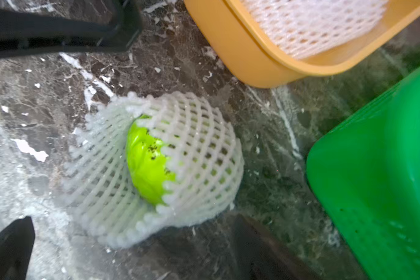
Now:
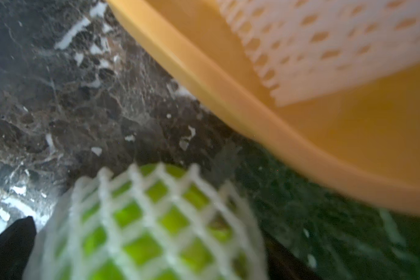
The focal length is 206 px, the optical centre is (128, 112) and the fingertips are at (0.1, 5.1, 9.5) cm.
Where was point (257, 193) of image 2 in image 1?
[237, 112]
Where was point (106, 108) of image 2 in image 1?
[167, 50]
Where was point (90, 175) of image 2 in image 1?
[151, 81]
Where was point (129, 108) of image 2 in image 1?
[179, 53]
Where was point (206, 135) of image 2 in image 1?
[217, 78]
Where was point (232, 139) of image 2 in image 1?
[229, 83]
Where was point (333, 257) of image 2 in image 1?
[267, 150]
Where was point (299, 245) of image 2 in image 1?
[253, 141]
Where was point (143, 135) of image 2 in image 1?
[184, 69]
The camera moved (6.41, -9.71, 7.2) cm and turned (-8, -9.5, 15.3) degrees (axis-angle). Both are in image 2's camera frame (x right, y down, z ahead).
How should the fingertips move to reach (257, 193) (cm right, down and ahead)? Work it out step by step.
In image 1: (237, 112)
Lens distortion: small
Without the rotation = (237, 112) rotated by (8, 9.5, -15.3) degrees = (279, 44)
Shift in y = 44 − 193 = -149 px
Pixels from centre = 44 − 112 = -68 px
Depth = (focal length × move down − pixels from centre × move ahead) ÷ shift = (206 × (-9.71) − (-68) × 7.2) ÷ (-149) = (-2000.26 − (-489.6)) ÷ (-149) = -1510.66 ÷ (-149) = 10.1 cm
Right of the camera ≈ 6.3 cm
Down from the camera ≈ 3.7 cm
Offset = (right, down, depth) − fingertips = (6.3, 3.7, 10.1) − (0.1, 5.1, 9.5) = (6.2, -1.4, 0.6) cm
If I closed now, would that point be between the fingertips? no
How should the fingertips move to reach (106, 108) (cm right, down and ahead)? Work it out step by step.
In image 1: (167, 50)
Lens distortion: small
Without the rotation = (167, 50) rotated by (8, 9.5, -15.3) degrees = (183, 0)
Shift in y = 0 − 108 = -108 px
Pixels from centre = 0 − 112 = -112 px
Depth = (focal length × move down − pixels from centre × move ahead) ÷ shift = (206 × (-9.71) − (-112) × 7.2) ÷ (-108) = (-2000.26 − (-806.4)) ÷ (-108) = -1193.86 ÷ (-108) = 11.1 cm
Right of the camera = (x − centre x) × depth ÷ focal length = (106 − 128) × 11.1 ÷ 206 = -1.2 cm
Down from the camera = (y − centre y) × depth ÷ focal length = (108 − 112) × 11.1 ÷ 206 = -0.2 cm
Offset = (right, down, depth) − fingertips = (-1.2, -0.2, 11.1) − (0.1, 5.1, 9.5) = (-1.3, -5.3, 1.6) cm
If I closed now, would that point be between the fingertips? no
